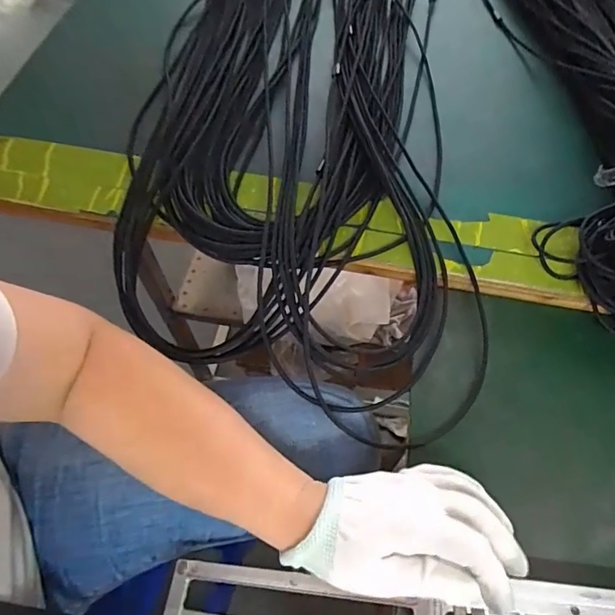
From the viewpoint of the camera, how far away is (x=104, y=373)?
1.215 feet

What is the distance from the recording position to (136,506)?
39.6cm

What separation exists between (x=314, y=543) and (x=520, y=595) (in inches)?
5.81

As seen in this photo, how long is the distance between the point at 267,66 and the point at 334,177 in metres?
0.216

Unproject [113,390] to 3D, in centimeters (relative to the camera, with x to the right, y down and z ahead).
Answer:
(-14.0, 6.1, 37.0)

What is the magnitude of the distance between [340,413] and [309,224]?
17.4 centimetres

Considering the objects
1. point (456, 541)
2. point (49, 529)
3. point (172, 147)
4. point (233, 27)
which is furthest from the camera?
point (233, 27)

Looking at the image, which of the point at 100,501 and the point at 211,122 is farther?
the point at 211,122

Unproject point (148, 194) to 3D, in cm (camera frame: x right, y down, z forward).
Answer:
(-14.8, -10.6, 47.1)

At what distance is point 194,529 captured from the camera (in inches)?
15.87

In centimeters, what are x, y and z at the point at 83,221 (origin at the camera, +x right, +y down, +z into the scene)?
(-20.6, -8.0, 46.9)

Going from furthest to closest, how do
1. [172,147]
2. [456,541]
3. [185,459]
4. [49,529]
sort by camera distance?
1. [172,147]
2. [49,529]
3. [185,459]
4. [456,541]

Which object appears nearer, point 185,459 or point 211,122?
point 185,459

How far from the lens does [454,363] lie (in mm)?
399

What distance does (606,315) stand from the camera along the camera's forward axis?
423mm

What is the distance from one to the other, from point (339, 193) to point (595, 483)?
332mm

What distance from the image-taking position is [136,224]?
459mm

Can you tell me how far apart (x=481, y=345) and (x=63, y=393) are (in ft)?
1.100

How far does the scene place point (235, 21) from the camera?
631 millimetres

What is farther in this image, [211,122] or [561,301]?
[211,122]

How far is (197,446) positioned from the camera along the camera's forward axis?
34.3 centimetres

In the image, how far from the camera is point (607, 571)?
323mm

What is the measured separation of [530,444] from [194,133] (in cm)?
44.0
